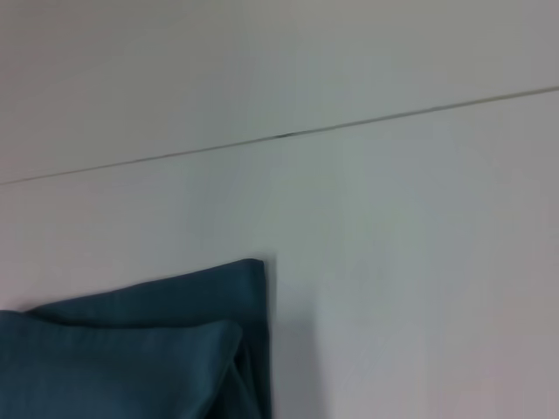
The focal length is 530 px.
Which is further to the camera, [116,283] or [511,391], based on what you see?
[116,283]

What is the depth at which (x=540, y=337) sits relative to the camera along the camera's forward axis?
0.282 meters

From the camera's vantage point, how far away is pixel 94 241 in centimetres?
45.3

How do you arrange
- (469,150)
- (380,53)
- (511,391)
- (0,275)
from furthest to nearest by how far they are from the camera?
(0,275), (380,53), (469,150), (511,391)

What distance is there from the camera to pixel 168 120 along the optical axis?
0.473 metres

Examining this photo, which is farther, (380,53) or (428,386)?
(380,53)

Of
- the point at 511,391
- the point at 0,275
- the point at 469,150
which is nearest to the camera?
the point at 511,391

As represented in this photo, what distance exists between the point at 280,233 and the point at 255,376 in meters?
0.098

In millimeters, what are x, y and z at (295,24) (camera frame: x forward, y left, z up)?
(451, -9, 158)

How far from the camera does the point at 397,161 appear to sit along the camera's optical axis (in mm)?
358

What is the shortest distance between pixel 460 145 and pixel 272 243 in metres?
0.143

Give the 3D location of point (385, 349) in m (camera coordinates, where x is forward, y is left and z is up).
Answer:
(0.312, -0.059, -0.081)

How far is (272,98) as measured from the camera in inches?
16.94

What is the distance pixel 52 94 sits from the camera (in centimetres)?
56.6

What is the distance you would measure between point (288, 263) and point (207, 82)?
19.8cm

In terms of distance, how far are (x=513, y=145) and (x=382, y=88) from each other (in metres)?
0.103

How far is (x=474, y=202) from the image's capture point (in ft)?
1.064

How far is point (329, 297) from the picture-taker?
34.0cm

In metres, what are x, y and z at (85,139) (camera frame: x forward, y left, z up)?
(0.513, 0.193, 0.070)

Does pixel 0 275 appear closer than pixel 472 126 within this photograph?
No

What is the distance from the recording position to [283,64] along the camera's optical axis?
43.9 cm

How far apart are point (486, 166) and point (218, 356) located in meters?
0.201

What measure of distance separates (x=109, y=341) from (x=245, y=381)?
0.386ft
